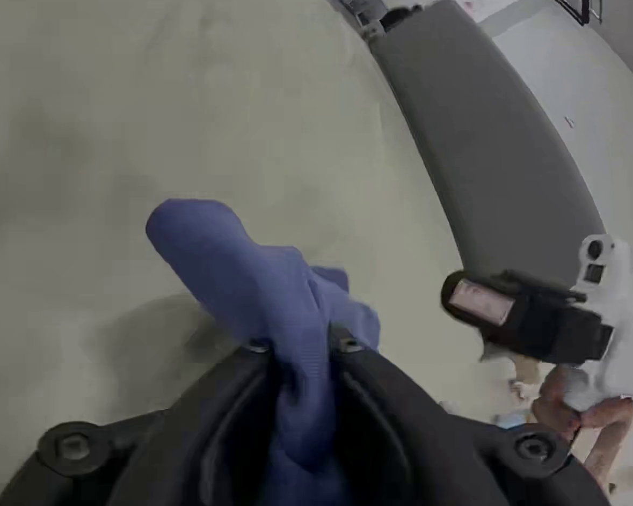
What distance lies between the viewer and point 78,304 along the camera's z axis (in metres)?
0.139

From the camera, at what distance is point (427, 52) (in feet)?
3.490

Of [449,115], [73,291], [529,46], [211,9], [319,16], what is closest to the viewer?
[73,291]

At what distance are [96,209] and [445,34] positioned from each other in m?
1.425

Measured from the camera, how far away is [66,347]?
0.421 ft

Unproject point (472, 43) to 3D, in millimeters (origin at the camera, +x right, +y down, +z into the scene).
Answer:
(661, -813, 934)

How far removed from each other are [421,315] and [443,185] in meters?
0.654

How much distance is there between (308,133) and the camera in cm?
41.2

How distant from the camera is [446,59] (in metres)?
1.008

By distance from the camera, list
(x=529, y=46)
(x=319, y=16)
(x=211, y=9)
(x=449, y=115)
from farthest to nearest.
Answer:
(x=529, y=46), (x=449, y=115), (x=319, y=16), (x=211, y=9)

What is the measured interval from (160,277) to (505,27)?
9.052 metres

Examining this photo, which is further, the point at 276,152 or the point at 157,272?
the point at 276,152

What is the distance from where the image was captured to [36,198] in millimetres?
126

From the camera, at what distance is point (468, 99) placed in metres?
0.957

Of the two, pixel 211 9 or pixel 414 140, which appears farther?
pixel 414 140

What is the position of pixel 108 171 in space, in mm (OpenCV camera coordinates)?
(-140, -49, 169)

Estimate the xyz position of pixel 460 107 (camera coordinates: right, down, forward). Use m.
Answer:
(0.556, -0.522, 0.976)

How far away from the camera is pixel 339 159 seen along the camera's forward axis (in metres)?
0.467

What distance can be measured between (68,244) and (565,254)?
1097mm

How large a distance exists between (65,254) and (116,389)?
83mm

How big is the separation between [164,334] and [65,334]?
2.48 inches

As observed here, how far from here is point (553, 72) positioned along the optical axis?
4.804 meters
